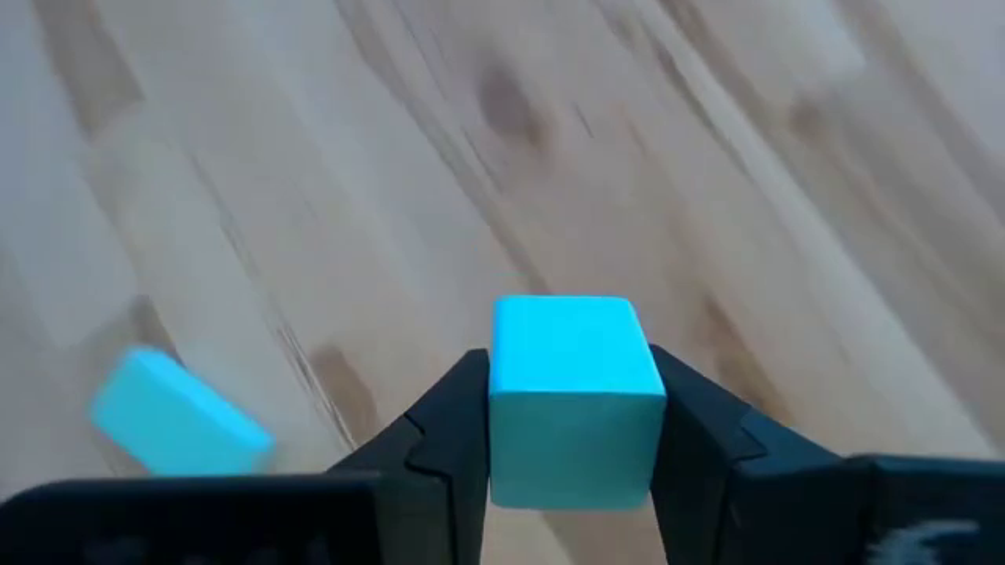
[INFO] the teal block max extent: 1.6 inches
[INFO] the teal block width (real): 1.1 inches
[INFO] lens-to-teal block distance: 3.2 inches
